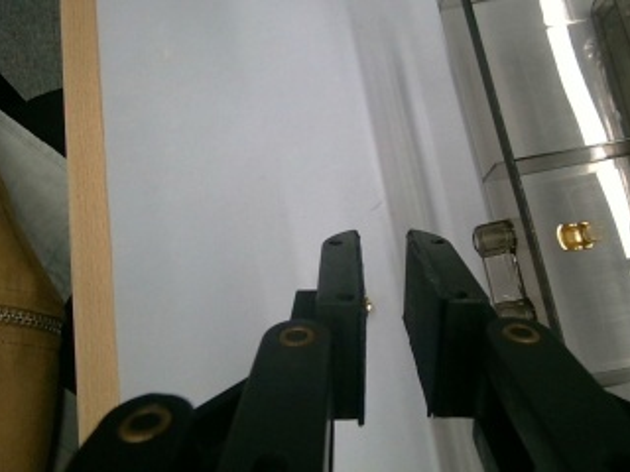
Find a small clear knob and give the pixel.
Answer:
[501,260]

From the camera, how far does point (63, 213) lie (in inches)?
10.65

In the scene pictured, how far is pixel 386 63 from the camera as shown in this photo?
0.19 metres

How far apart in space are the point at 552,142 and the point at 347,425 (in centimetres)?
14.8

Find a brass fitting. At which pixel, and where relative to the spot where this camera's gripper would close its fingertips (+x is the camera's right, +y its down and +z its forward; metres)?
(577, 235), offset (0.071, -0.007, 0.025)

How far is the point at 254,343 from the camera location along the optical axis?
0.561 ft

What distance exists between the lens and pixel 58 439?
0.21 meters

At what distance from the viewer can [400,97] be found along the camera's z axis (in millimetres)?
189

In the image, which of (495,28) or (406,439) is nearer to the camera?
(406,439)

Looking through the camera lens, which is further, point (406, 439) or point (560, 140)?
point (560, 140)

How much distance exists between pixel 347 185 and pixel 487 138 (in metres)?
0.07

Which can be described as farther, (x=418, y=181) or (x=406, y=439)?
(x=418, y=181)

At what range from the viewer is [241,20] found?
0.20 metres

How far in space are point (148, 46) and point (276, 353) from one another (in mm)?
184

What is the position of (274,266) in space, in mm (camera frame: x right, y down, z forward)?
(-16, 12, 177)

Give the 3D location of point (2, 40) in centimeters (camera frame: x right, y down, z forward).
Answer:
(-65.9, -41.5, 95.1)

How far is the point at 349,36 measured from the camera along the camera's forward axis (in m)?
0.20

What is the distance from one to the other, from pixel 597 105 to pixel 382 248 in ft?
0.39

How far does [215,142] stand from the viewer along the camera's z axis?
188mm
